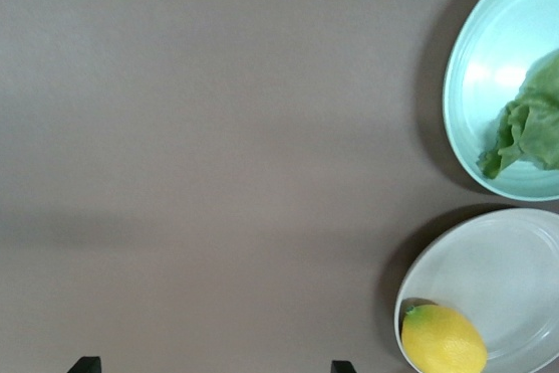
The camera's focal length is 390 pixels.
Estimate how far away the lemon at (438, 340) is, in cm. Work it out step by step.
Physical size ≈ 6.6 cm
Endpoints: (414, 365), (464, 314)
Size in pixels = √((464 - 414)² + (365 - 314)²) = 71 px
Distance = focal length · physical size / size in pixels = 390 · 6.6 / 71 = 36.3 cm
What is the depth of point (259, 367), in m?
0.415
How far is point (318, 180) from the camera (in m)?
0.349
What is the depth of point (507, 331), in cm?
40.0
